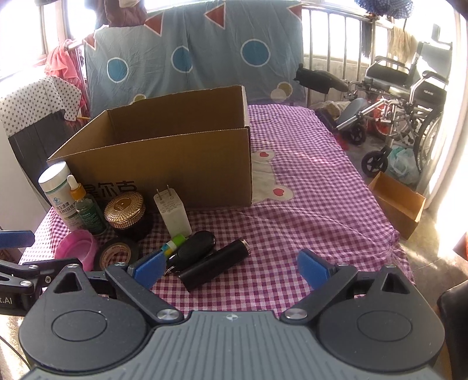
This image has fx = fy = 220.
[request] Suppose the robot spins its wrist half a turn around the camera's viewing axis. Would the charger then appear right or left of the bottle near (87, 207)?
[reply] Left
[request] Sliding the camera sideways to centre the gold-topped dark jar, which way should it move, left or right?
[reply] Left
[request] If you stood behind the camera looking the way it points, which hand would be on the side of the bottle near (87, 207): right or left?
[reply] Left
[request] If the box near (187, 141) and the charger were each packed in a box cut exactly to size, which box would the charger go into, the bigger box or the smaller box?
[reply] The smaller box
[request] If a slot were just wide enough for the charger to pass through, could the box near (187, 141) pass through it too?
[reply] No
